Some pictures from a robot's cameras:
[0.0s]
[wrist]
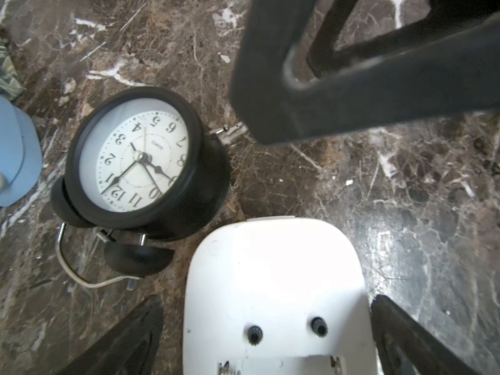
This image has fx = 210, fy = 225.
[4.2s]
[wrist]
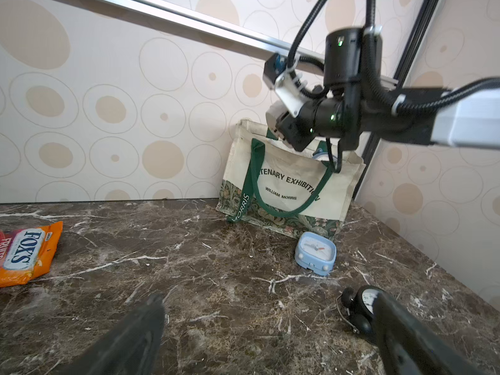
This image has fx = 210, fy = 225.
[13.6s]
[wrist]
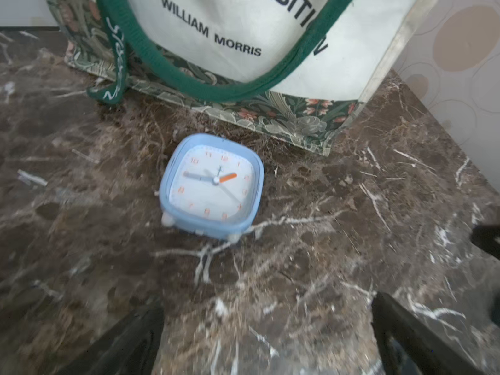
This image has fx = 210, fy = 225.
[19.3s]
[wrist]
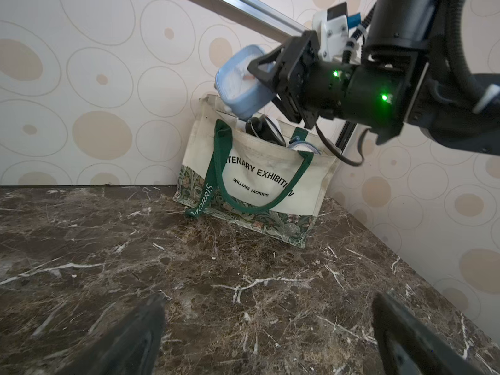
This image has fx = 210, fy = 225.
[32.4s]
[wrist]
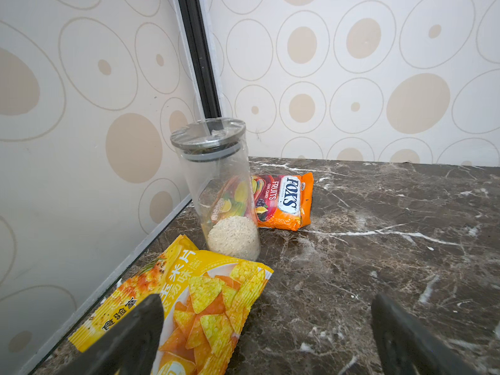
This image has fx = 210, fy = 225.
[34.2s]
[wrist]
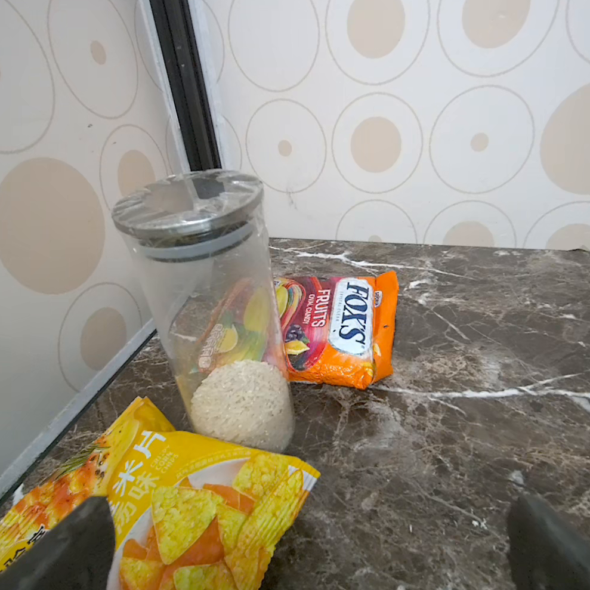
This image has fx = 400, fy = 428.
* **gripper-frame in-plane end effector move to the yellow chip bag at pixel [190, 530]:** 0.054m to the left; 0.081m down
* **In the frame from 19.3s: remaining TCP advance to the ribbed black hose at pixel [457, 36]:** 0.139m
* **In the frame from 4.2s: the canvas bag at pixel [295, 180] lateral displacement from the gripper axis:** 0.062m to the right
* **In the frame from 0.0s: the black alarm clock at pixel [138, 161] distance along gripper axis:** 0.056m
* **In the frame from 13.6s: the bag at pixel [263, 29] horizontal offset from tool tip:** 0.003m to the left
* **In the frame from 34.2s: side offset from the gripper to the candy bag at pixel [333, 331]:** 0.016m to the right
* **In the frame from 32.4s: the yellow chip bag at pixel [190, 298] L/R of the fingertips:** left
